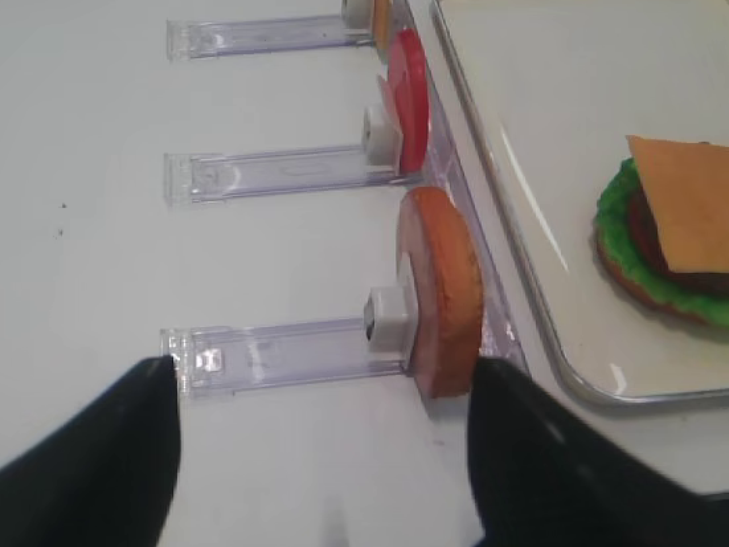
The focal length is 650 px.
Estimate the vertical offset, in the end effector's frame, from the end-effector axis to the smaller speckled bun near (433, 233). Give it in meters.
0.025 down
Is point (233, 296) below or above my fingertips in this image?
above
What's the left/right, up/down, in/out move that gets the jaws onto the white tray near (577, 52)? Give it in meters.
0.191 right / 0.018 up / 0.385 forward
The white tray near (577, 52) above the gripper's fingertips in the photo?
yes
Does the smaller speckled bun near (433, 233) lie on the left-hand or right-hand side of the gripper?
right
